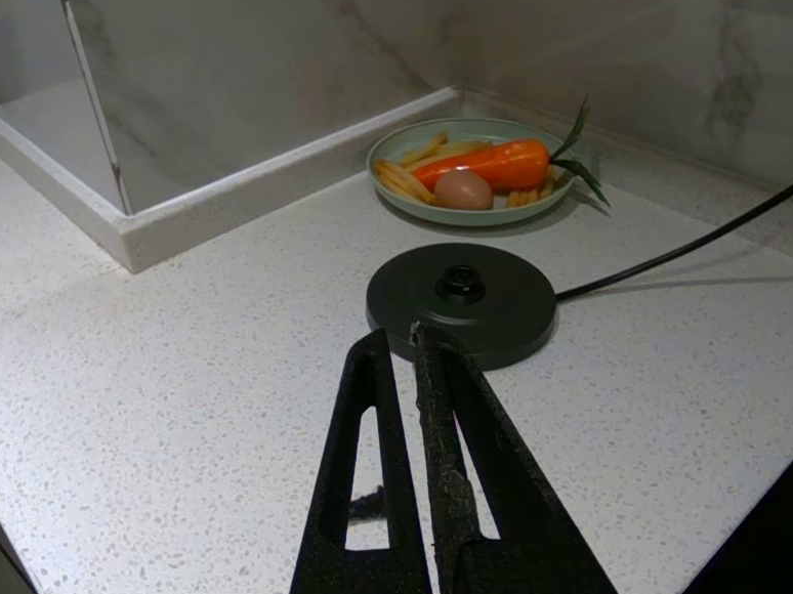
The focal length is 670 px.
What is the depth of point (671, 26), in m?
0.521
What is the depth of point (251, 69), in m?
0.548
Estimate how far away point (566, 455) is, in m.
0.394
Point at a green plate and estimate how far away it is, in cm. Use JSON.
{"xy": [470, 129], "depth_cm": 65.7}
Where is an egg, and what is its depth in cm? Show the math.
Pixel: (461, 187)
Edges: (434, 189), (491, 189)
Size in the image = 491 - 434 = 57 px
Actual size ≈ 4.8 cm
Depth = focal length · actual size / size in the image = 670 · 4.8 / 57 = 56.4 cm
